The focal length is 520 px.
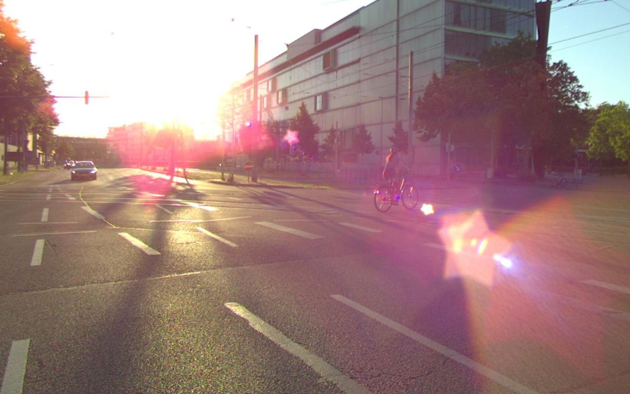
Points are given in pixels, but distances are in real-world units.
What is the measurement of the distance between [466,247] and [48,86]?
36.9 m

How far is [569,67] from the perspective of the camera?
179 feet

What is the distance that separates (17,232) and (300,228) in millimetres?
5859

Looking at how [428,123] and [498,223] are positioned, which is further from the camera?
[428,123]

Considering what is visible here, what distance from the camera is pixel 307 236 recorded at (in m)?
9.96

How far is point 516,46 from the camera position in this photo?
5677 centimetres

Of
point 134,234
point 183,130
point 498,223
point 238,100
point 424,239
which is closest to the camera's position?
point 424,239

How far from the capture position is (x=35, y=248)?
8746 millimetres

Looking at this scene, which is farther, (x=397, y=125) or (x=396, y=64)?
(x=396, y=64)

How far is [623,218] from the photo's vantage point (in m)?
13.1

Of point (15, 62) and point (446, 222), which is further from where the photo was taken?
point (15, 62)

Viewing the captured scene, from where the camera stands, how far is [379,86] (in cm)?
7706

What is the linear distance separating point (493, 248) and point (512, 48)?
52.9 meters

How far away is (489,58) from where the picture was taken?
59493 millimetres

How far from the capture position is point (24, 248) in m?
8.72

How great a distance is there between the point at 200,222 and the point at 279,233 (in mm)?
2626

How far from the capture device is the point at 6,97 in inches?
1380

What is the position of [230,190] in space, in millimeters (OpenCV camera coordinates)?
(-3993, -311, 24615)

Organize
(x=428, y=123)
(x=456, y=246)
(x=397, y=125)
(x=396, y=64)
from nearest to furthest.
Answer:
(x=456, y=246), (x=428, y=123), (x=397, y=125), (x=396, y=64)

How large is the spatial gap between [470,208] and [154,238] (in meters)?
9.77

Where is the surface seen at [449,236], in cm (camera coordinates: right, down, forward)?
(255, 72, 981)

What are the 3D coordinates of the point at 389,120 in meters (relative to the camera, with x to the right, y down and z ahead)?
(11.00, -10.95, 74.98)

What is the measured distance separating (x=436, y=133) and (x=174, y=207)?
42.8 m
